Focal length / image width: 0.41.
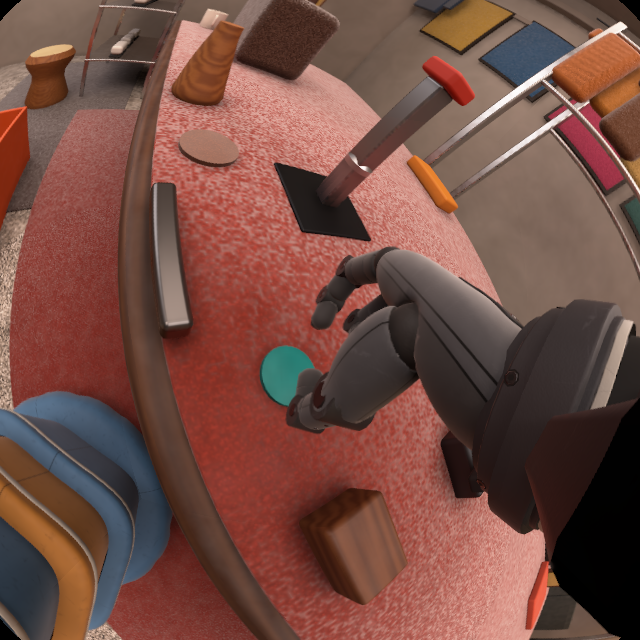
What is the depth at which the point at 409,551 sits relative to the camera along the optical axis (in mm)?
197

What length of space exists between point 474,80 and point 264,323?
297.8 centimetres

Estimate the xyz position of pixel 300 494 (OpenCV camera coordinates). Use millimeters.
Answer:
(-15, 134, 172)

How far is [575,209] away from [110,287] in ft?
9.167

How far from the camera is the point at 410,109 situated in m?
0.209

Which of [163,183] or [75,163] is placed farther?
[75,163]

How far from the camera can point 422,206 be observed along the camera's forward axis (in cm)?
64.3

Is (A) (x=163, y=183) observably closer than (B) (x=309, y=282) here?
Yes

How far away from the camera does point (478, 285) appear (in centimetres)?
67.5

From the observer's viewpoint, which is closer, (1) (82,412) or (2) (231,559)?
(2) (231,559)

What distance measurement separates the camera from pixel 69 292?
2.057 feet

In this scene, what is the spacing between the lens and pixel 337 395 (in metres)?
0.101

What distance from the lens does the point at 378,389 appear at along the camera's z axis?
0.090 metres

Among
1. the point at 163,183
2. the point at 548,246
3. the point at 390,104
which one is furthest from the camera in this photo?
the point at 390,104

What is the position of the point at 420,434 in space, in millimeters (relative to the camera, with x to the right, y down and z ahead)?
(119, 135, 276)

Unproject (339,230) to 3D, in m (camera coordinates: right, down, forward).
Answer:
(0.026, -0.117, 0.332)

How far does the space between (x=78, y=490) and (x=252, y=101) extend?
0.735 metres

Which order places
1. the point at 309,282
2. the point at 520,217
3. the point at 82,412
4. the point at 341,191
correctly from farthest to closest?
the point at 520,217
the point at 82,412
the point at 341,191
the point at 309,282

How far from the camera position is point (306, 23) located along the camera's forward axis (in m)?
0.370

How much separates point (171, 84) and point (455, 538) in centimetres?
83.1

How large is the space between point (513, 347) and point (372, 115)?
1330 mm

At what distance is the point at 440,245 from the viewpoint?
1.922 feet

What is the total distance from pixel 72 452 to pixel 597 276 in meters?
2.665
